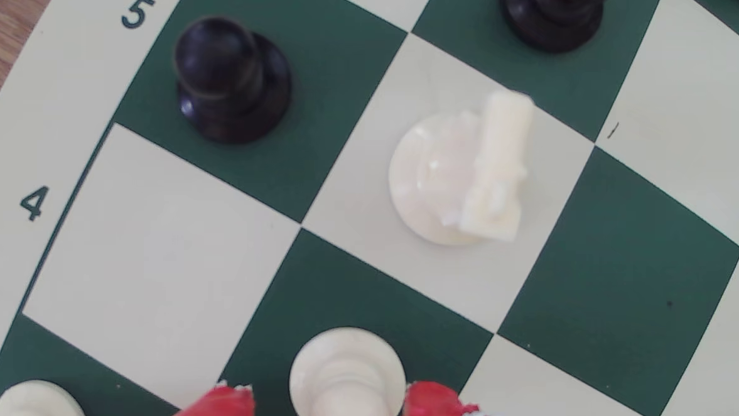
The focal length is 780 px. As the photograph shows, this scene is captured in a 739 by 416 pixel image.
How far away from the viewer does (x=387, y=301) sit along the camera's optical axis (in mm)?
127

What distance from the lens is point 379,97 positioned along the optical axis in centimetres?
12.7

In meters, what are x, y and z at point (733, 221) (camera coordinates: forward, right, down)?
(0.131, 0.069, 0.002)

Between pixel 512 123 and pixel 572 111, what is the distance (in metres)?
0.041

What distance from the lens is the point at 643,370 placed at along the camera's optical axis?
0.425ft

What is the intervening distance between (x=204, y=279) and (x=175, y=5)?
0.155 ft

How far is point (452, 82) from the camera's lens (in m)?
0.128

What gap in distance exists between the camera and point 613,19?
0.426ft

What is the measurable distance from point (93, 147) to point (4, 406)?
48mm

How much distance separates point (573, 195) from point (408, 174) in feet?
0.096

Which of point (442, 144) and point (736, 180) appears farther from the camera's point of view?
point (736, 180)

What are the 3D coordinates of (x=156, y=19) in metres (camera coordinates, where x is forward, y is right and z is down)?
(0.125, -0.036, -0.033)

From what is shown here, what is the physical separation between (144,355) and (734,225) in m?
0.109

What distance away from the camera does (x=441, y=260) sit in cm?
12.8

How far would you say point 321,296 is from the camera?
126 millimetres

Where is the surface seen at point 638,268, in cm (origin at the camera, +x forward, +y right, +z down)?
(13.0, 4.8, 1.0)

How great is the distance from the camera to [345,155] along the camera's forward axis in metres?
0.127

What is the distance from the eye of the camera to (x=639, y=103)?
0.130 m

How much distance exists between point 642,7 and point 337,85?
5.9 cm
